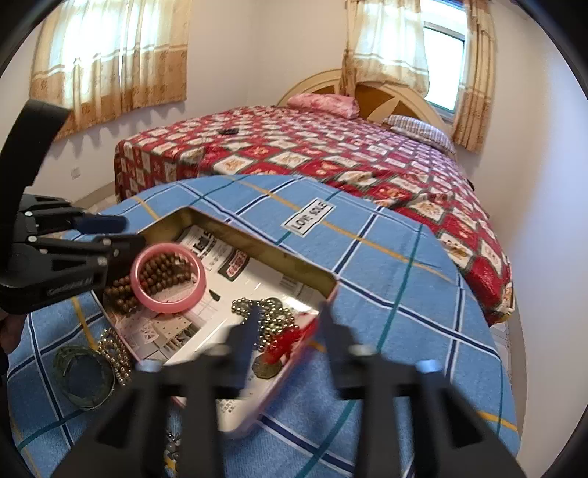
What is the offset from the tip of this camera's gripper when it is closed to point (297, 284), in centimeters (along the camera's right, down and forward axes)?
(1.0, -0.3, 8.9)

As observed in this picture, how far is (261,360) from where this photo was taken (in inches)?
6.31

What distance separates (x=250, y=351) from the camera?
0.087 meters

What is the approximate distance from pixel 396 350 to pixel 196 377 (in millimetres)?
175

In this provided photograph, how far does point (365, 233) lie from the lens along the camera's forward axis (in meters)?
0.299

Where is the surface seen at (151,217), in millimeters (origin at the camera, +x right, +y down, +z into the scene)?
(-201, -50, 288)

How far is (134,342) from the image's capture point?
15.7 cm

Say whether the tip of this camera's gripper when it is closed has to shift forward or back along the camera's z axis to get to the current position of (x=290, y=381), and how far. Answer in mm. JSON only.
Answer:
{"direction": "forward", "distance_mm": 25}

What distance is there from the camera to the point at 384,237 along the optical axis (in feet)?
0.956

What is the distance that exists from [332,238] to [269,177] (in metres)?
0.188

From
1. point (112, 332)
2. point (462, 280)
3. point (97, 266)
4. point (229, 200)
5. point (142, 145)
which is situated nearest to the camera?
point (97, 266)

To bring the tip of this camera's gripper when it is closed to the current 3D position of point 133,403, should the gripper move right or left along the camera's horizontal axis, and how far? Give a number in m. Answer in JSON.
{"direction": "left", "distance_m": 0.053}

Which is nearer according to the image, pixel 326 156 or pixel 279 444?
pixel 279 444

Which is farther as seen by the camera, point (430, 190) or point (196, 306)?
point (430, 190)

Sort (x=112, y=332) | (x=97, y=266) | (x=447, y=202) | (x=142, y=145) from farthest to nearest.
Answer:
(x=142, y=145)
(x=447, y=202)
(x=112, y=332)
(x=97, y=266)

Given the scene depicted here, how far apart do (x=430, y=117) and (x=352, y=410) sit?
2.279 meters

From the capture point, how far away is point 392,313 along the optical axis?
0.202 meters

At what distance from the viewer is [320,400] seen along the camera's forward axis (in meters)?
0.141

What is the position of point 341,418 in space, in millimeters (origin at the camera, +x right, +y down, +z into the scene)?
(40, 122, 127)

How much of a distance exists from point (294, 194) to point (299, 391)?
289 mm

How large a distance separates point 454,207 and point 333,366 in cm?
58.4

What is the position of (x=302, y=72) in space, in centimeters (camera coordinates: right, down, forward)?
(16.6, -191.8, 186.3)

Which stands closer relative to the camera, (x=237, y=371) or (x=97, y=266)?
(x=237, y=371)

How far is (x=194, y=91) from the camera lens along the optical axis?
67.31 inches

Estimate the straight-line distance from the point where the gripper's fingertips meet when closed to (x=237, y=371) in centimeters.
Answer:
6.0

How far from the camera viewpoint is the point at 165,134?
0.789 m

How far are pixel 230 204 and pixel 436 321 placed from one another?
0.309m
